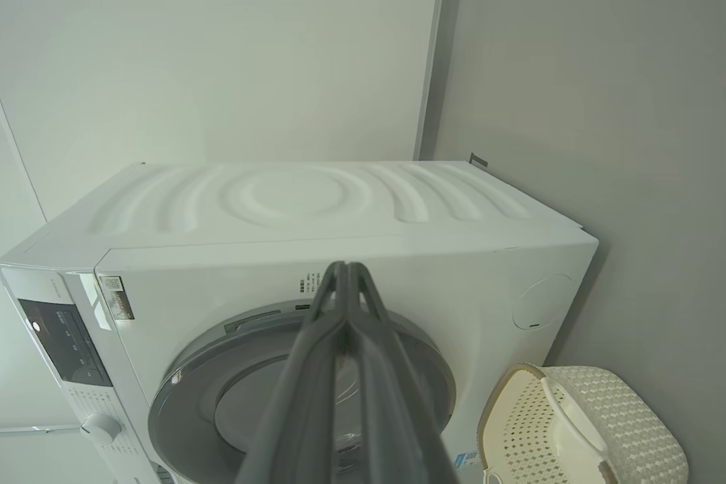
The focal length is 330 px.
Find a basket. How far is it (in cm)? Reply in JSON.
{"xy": [584, 431], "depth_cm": 39.9}
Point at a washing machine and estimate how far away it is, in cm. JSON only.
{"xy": [308, 208], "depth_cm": 52.7}
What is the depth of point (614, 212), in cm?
48.2
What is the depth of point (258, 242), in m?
0.44
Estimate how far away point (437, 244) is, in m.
0.45
